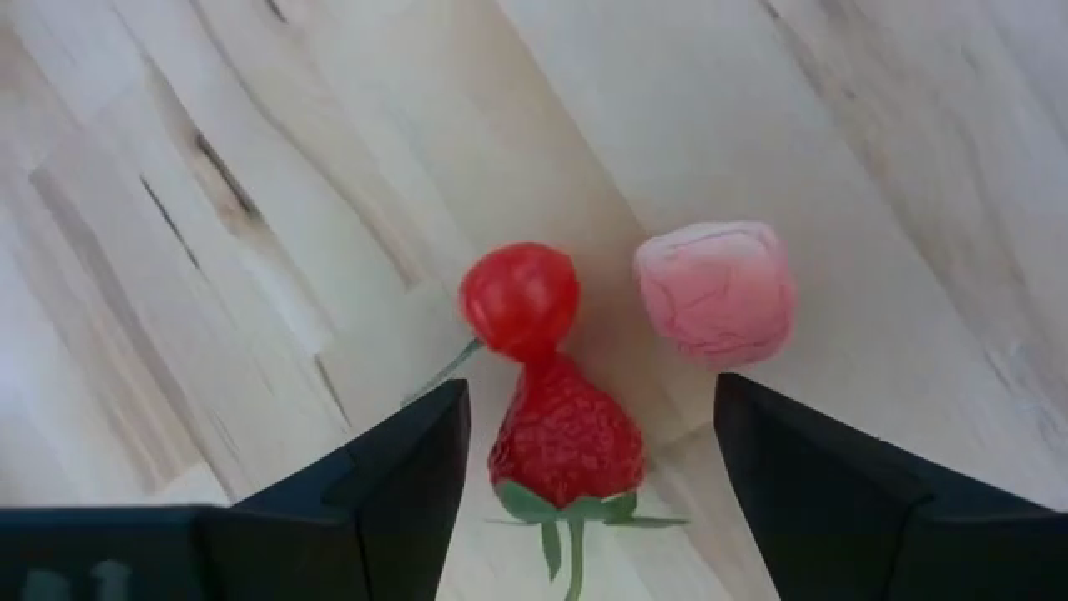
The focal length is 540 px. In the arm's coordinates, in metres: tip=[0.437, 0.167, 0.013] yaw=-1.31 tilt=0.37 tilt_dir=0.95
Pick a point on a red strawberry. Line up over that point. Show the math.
Red strawberry: at (564, 438)
Where the gripper would land: (589, 400)
Error right in the image ≈ -0.003 m
Error up in the image ≈ -0.007 m
Image right, in the arm's axes = (cos(yaw), sin(yaw)) = (cos(-1.31), sin(-1.31)) = (0.258, -0.966)
Image up, in the arm's axes = (-sin(yaw), cos(yaw)) = (0.966, 0.258)
Move = error right × image right + error up × image up = -0.003 × (0.258, -0.966) + (-0.007) × (0.966, 0.258) = (-0.008, 0.001) m
Target = tip + move = (0.437, 0.167) + (-0.008, 0.001) = (0.429, 0.168) m
Distance to move = √((-0.008)² + 0.001²) = 0.008 m
Lined up to begin with (within 0.02 m)? 0.008 < 0.02, so yes
